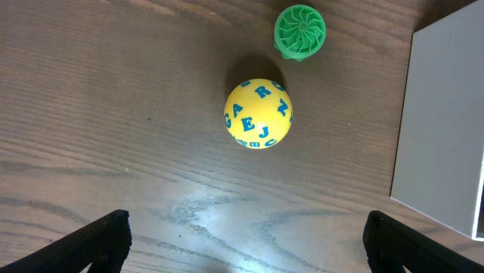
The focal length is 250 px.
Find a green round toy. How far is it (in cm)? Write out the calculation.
Position in the image: (299, 29)
Edges: (274, 32), (325, 32)
Size in pixels = 325 - 274 = 51 px
Physical size ≈ 5.0 cm
Depth = focal length × physical size / size in pixels = 250 × 5.0 / 51 = 24.5 cm
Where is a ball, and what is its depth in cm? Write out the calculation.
Position in the image: (258, 113)
Edges: (258, 79), (258, 148)
Size in pixels = 148 - 79 = 69 px
Physical size ≈ 6.1 cm
Depth = focal length × physical size / size in pixels = 250 × 6.1 / 69 = 22.1 cm
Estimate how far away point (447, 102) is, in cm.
21.1
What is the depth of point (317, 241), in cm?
28.1
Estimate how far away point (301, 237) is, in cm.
28.1
